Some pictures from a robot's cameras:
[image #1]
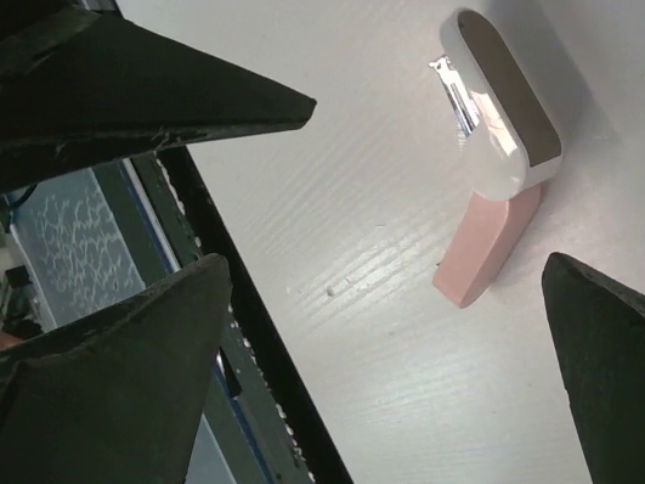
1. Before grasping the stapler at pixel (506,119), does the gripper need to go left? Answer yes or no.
No
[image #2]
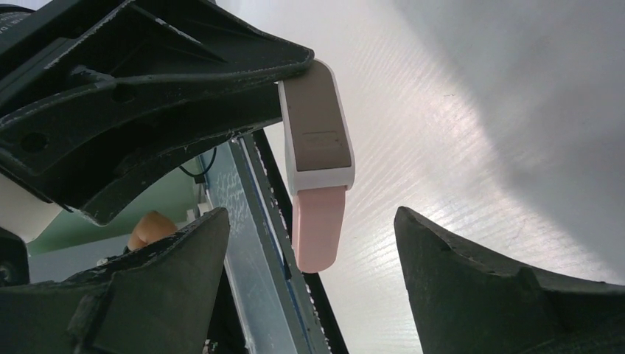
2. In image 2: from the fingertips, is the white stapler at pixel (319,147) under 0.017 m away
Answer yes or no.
No
